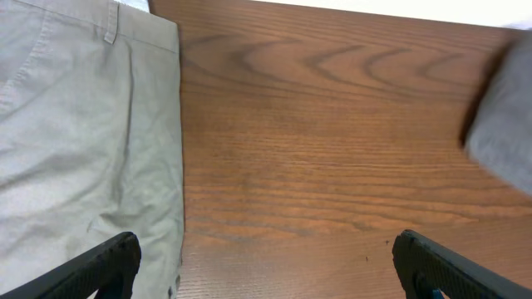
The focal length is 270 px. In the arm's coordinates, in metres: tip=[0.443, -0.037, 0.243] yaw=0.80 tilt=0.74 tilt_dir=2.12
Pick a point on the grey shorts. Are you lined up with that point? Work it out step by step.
Grey shorts: pixel (91, 163)
Spot straight below the gripper: (222, 227)
Error right in the picture: about -0.141 m
Error up in the picture: about 0.065 m
Picture right, in the arm's axes = (cos(yaw), sin(yaw)) = (cos(0.80), sin(0.80)) = (0.697, 0.717)
Picture up, in the arm's axes = (-sin(yaw), cos(yaw)) = (-0.717, 0.697)
Move = error right * picture right + error up * picture up = -0.141 * (0.697, 0.717) + 0.065 * (-0.717, 0.697) = (-0.145, -0.056) m
New position = tip + move = (0.443, -0.037) + (-0.145, -0.056) = (0.298, -0.093) m
Length of the move = sqrt((-0.145)^2 + (-0.056)^2) = 0.155 m
Lined up (within 0.02 m)? 0.155 >= 0.02, so no
